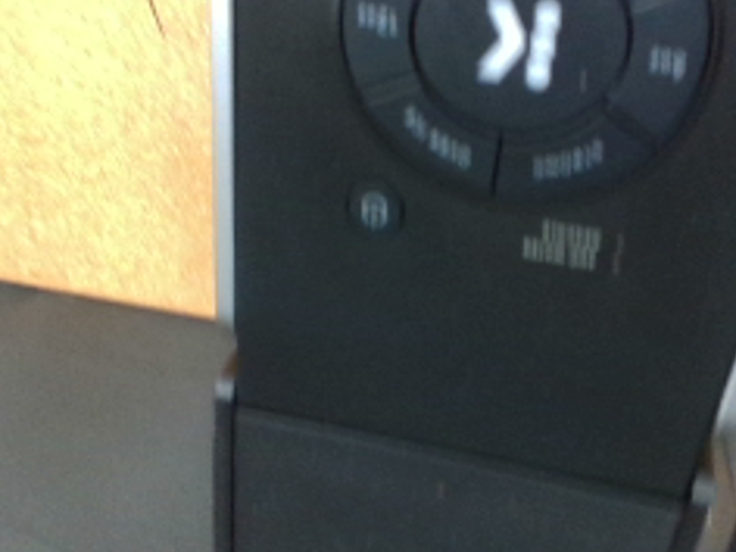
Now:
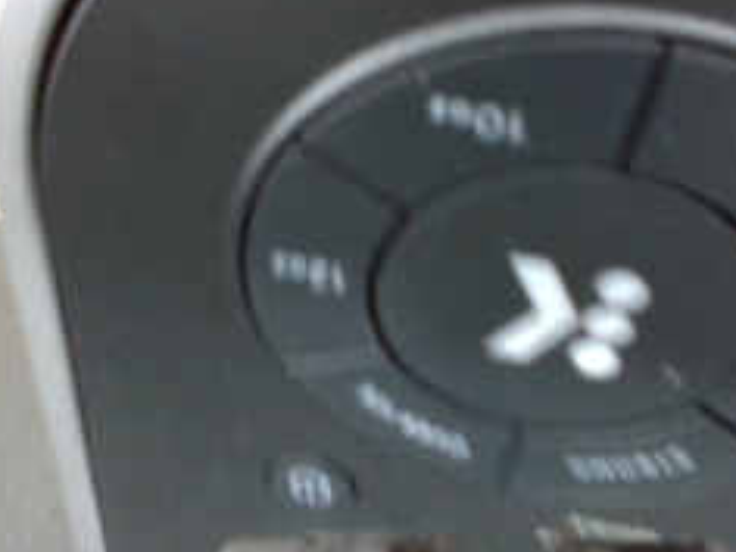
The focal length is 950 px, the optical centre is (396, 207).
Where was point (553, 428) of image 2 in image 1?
[519, 135]
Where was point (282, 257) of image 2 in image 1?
[363, 11]
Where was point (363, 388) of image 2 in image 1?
[408, 110]
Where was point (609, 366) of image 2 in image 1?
[546, 77]
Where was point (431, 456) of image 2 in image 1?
[446, 167]
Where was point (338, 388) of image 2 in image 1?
[393, 111]
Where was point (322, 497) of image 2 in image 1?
[381, 218]
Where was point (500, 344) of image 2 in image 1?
[485, 66]
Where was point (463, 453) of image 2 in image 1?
[465, 162]
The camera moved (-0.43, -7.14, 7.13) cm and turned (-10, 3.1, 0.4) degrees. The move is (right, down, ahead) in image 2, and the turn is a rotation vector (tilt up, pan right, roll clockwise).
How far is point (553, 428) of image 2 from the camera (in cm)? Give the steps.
In image 1: (519, 135)
Lens distortion: small
Without the rotation = (519, 135) rotated by (10, -3.1, -0.4) degrees = (469, -36)
Shift in y = -36 - 428 = -464 px
Pixels from centre = -36 - 207 = -243 px
Depth = (focal length × move down - pixels from centre × move ahead) / shift = (950 × (-7.14) - (-243) × 7.13) / (-464) = (-6783 - (-1732.59)) / (-464) = -5050.41 / (-464) = 10.9 cm
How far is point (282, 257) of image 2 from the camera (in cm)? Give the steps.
In image 1: (363, 11)
Lens distortion: small
Without the rotation = (363, 11) rotated by (10, -3.1, -0.4) degrees = (306, -171)
Shift in y = -171 - 257 = -428 px
Pixels from centre = -171 - 207 = -378 px
Depth = (focal length × move down - pixels from centre × move ahead) / shift = (950 × (-7.14) - (-378) × 7.13) / (-428) = (-6783 - (-2695.14)) / (-428) = -4087.86 / (-428) = 9.6 cm
